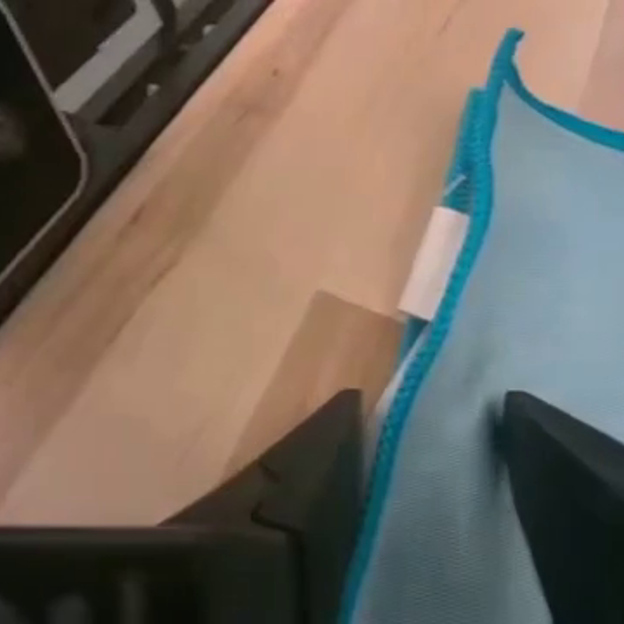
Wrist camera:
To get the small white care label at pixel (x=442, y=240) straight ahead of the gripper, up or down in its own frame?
You'd move up.
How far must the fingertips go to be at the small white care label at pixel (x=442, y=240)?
It measures 4.6 cm.
